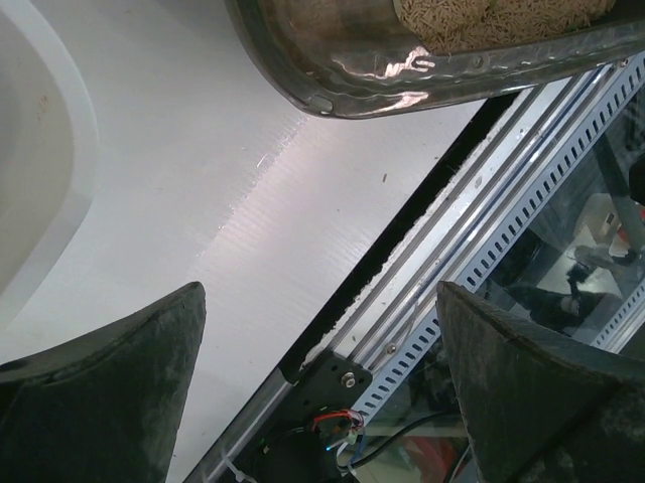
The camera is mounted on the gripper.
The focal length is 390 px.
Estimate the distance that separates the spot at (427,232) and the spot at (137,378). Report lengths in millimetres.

~289 millimetres

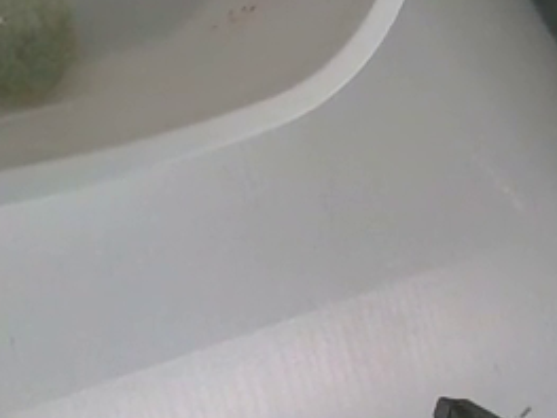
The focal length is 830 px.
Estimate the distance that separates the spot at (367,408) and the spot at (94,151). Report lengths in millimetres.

~182 millimetres

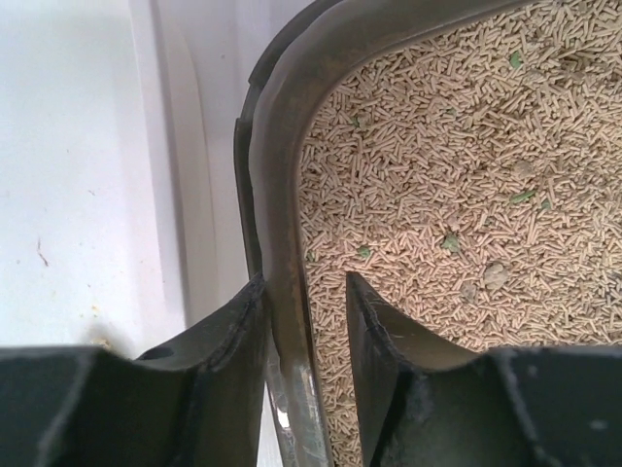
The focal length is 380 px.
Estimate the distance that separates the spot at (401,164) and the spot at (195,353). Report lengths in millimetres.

~133 millimetres

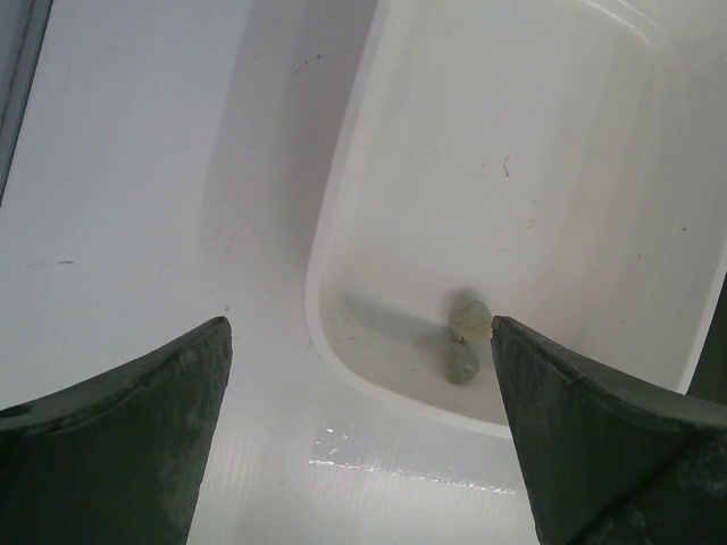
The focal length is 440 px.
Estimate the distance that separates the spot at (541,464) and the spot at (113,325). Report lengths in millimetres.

~297 millimetres

